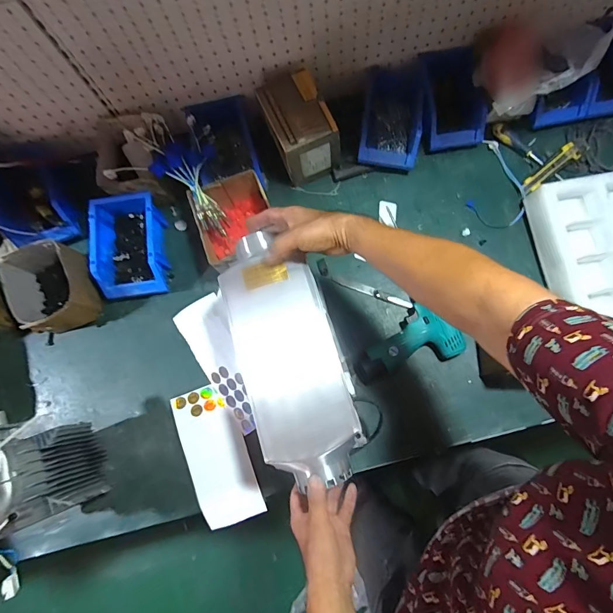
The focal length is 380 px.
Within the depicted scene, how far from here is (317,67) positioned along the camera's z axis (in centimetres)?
74.6

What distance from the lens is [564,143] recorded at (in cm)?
77.6

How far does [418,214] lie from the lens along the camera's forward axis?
77.8 centimetres

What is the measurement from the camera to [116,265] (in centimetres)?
79.5

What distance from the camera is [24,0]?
0.57 metres

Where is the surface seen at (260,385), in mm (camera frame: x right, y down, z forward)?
(-60, 109, 534)

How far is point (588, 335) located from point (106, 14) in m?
0.75

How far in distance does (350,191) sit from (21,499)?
73.0 centimetres

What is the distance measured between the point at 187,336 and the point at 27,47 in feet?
1.68

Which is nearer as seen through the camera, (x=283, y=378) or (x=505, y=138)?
(x=283, y=378)

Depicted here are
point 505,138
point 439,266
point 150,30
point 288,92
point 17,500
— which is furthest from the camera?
point 505,138

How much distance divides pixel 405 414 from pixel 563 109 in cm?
73.4

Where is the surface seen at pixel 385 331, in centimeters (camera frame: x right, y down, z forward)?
(15.9, 5.0, 73.4)

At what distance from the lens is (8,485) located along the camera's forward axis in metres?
0.53

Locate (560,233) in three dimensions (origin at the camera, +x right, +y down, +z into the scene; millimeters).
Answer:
(476, -136, 670)

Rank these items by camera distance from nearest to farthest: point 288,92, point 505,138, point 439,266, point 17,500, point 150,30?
point 439,266
point 17,500
point 150,30
point 288,92
point 505,138

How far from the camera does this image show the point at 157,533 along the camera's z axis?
1.38 m

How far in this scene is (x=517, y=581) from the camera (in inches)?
8.74

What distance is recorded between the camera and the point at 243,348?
54.9 centimetres

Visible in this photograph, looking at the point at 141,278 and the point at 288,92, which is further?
the point at 141,278

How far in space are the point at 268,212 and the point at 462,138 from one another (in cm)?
47.9

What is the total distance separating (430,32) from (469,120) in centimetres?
17.9

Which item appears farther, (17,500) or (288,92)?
(288,92)
